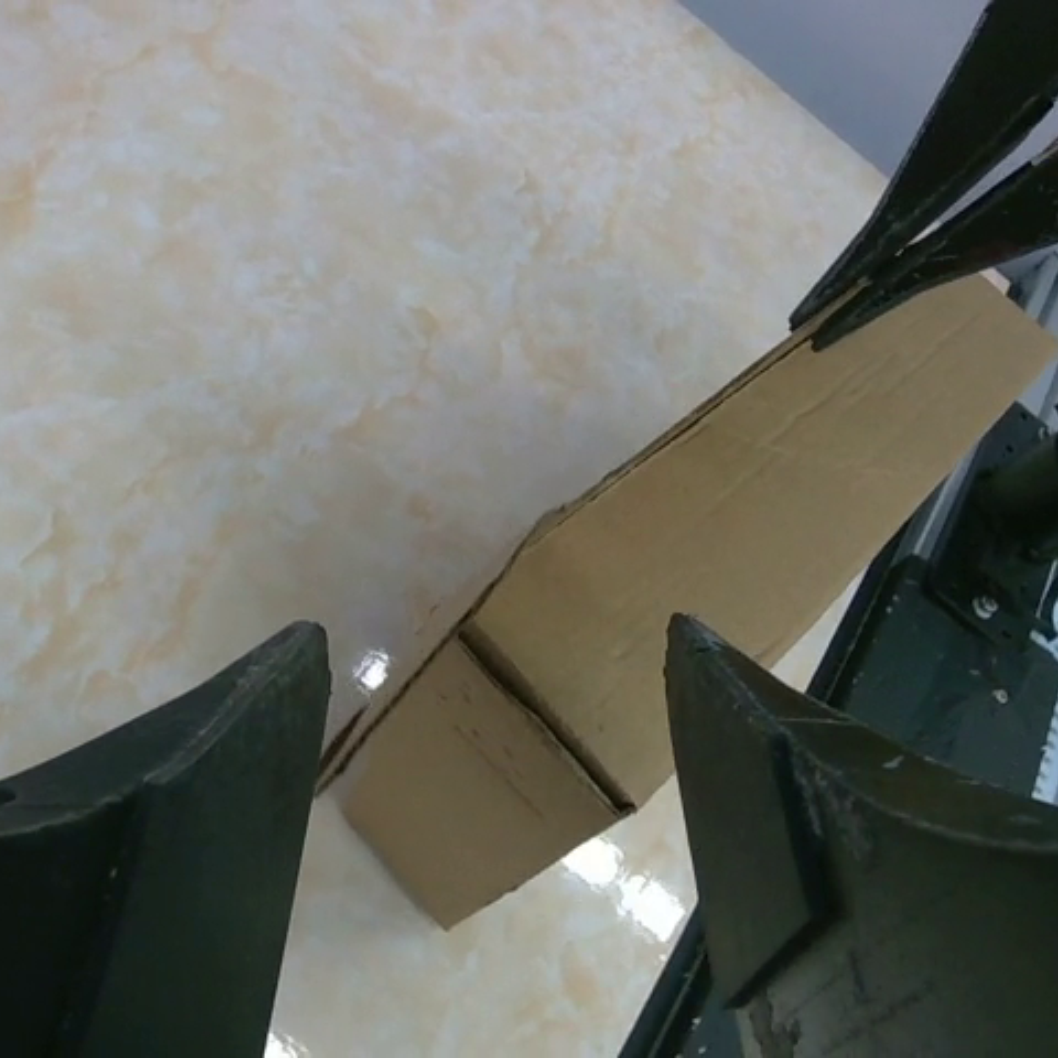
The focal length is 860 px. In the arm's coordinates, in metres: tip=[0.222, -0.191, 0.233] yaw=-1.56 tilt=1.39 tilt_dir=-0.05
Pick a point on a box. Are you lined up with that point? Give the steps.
Box: pixel (523, 739)
Going straight down, the gripper lands at: (321, 841)
Error right in the image: about 0.023 m
Error up in the image: about -0.001 m
Image right, in the arm's axes = (cos(yaw), sin(yaw)) = (cos(-1.56), sin(-1.56)) = (0.011, -1.000)
Image up, in the arm's axes = (-sin(yaw), cos(yaw)) = (1.000, 0.011)
Move = error right * image right + error up * image up = 0.023 * (0.011, -1.000) + (-0.001) * (1.000, 0.011) = (-0.001, -0.023) m
Goal = tip + move = (0.222, -0.191) + (-0.001, -0.023) = (0.221, -0.214) m
Distance to move = sqrt((-0.001)^2 + (-0.023)^2) = 0.023 m
Lined up (within 0.02 m)? 0.023 >= 0.02, so no
